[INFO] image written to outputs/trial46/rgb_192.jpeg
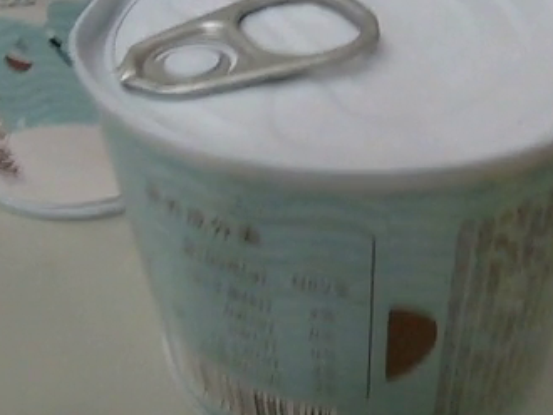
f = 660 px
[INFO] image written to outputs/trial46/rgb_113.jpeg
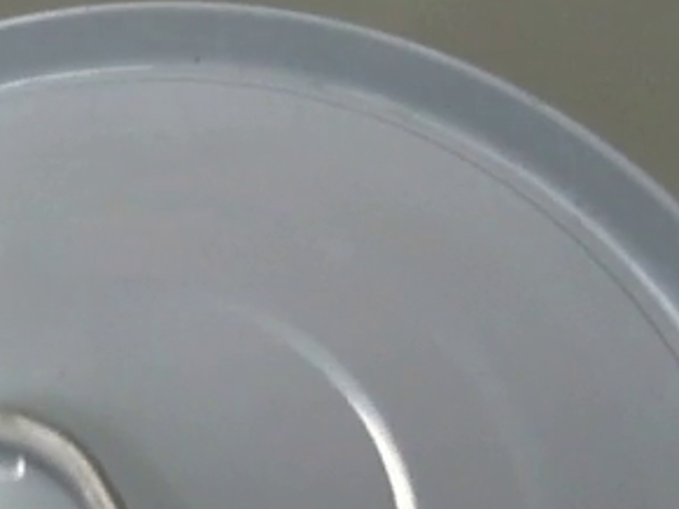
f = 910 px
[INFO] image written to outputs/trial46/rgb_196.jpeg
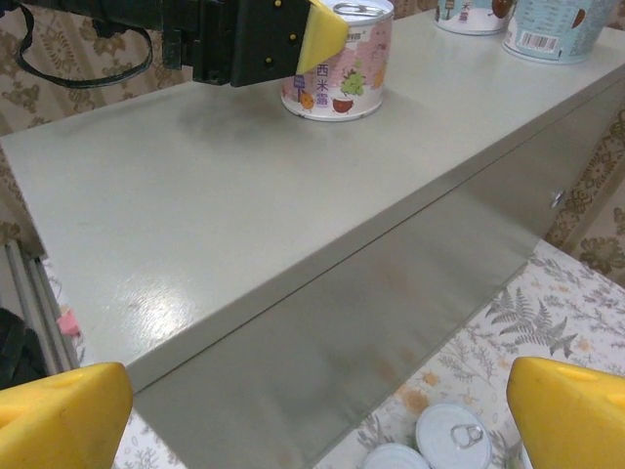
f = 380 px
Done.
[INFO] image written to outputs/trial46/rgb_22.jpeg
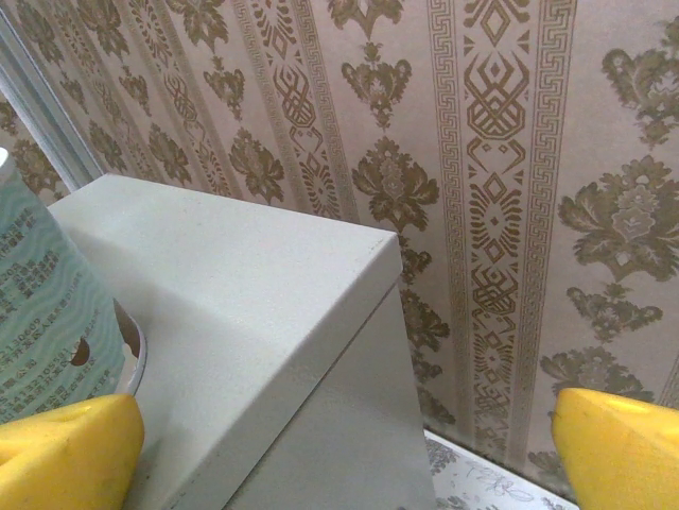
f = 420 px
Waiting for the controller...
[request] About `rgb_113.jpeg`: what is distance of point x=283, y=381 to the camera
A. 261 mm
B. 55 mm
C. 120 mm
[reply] C
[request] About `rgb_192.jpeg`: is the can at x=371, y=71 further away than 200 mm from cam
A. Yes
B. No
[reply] B
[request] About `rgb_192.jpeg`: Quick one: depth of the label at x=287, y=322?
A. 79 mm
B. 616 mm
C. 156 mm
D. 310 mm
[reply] A
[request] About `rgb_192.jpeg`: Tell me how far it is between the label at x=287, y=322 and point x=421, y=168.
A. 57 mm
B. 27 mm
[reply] B
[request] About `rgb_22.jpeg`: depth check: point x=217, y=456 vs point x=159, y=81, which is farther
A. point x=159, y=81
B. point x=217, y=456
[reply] A
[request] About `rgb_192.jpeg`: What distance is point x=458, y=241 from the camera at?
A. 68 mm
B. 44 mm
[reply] A
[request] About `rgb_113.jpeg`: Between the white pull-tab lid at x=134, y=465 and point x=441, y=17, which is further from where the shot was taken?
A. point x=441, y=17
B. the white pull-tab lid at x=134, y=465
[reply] A
